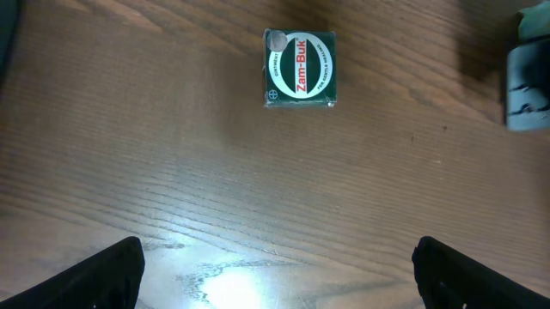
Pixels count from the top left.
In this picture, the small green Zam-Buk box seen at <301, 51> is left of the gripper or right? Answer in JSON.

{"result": "right"}

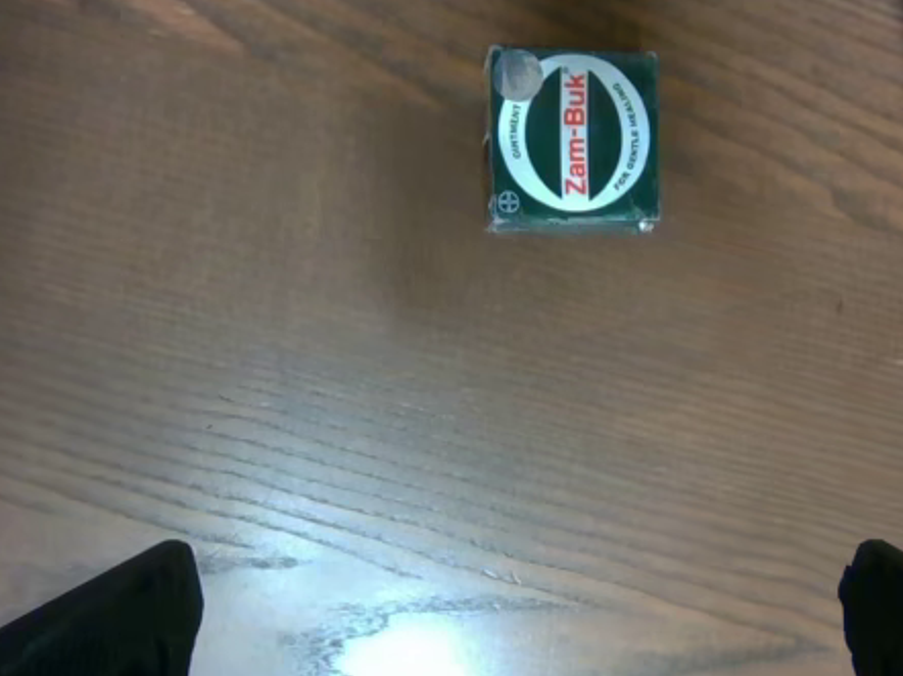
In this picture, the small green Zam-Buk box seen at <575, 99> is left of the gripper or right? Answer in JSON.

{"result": "right"}

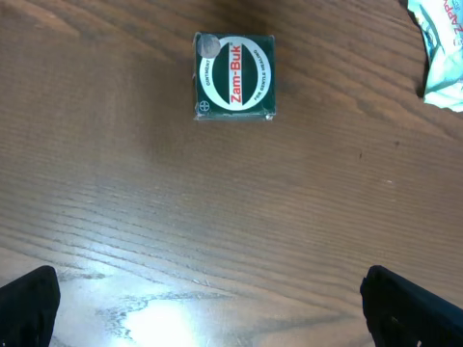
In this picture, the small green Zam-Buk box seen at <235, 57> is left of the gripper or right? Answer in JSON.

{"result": "right"}

